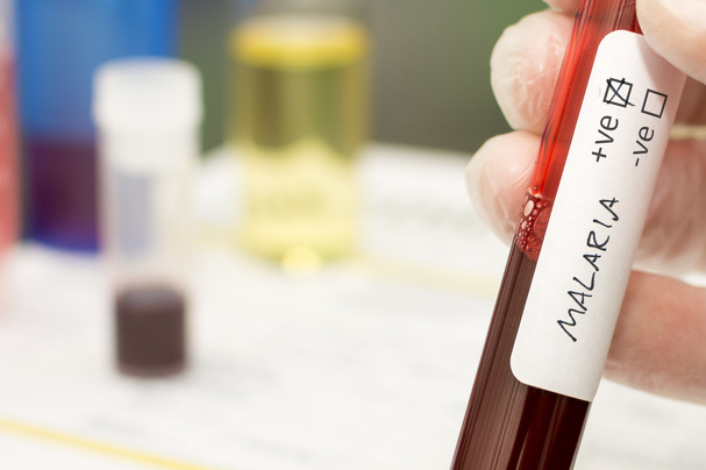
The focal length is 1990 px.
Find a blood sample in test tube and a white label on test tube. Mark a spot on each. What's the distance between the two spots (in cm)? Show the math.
Blood sample in test tube: pixel (587, 187), depth ≈ 25.4 cm
White label on test tube: pixel (597, 216), depth ≈ 25.5 cm
Gap in the image plane ≈ 0.4 cm
Depth gap = 25.5 - 25.4 = 0.1 cm
Distance = √(gap in the image plane² + depth gap²) = √(0.4² + 0.1²) = 0.4 cm
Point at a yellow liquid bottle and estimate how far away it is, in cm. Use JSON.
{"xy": [300, 134], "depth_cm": 41.6}
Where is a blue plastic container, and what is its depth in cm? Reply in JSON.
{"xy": [85, 19], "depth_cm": 40.5}
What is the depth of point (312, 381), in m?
0.359
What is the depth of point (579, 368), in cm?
25.7
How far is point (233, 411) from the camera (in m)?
0.346
